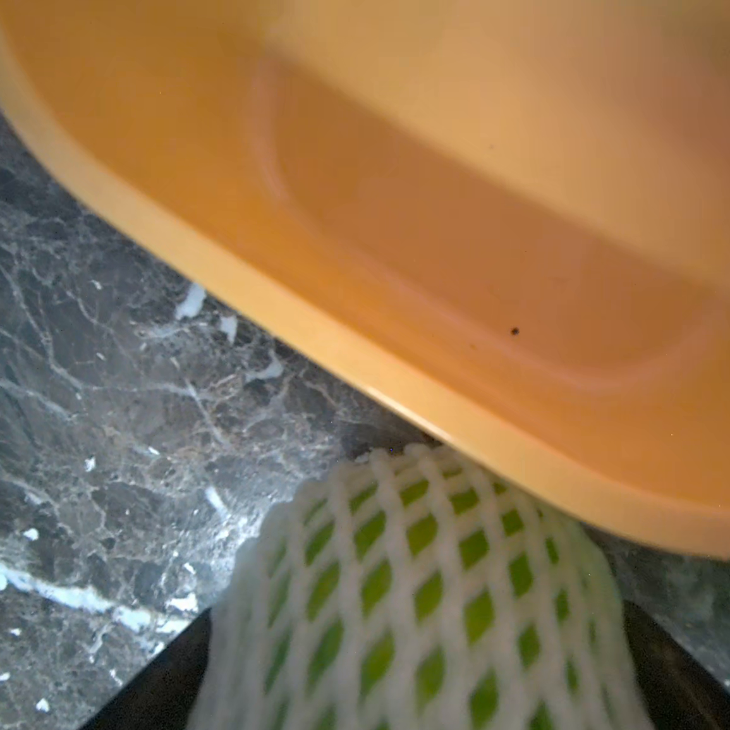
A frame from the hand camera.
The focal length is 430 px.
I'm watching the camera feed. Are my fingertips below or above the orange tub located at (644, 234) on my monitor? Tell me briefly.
In the picture, the fingertips are below the orange tub located at (644, 234).

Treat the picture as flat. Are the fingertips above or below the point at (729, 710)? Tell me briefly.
The fingertips appear above the point at (729, 710) in the picture.

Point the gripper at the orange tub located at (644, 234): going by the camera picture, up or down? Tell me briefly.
Looks like up.

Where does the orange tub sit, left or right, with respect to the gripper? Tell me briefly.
The orange tub? right.

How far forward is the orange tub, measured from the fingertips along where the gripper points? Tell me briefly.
The orange tub: 4.8 cm.

